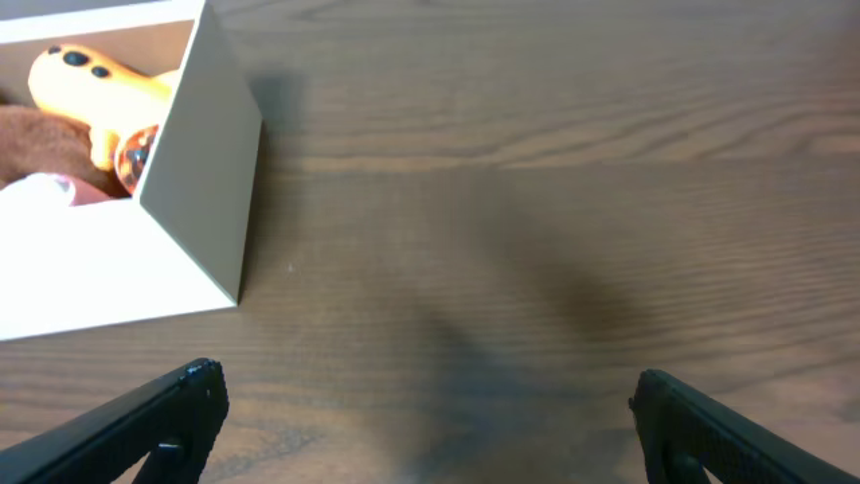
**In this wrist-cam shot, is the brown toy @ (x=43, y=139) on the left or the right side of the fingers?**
left

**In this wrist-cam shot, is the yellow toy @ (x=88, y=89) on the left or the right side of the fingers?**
left

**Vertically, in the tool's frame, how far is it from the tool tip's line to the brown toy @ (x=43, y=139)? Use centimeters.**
up 1.9

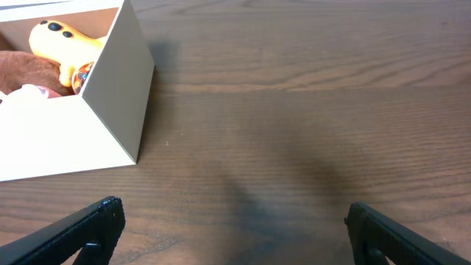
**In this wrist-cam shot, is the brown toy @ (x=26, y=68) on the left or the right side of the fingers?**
left

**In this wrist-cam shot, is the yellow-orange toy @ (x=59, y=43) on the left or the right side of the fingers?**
left

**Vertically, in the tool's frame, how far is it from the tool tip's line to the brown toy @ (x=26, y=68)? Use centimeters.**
up 2.8

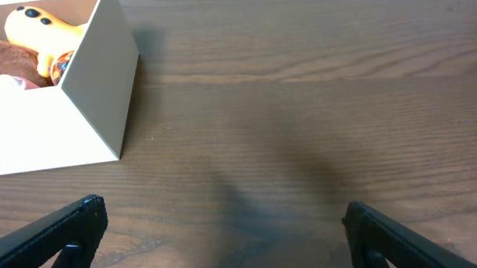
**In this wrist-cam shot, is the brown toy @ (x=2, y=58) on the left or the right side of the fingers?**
left

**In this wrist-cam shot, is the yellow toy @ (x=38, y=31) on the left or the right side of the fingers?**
left

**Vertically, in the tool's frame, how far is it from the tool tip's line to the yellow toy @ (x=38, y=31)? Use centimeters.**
up 5.0

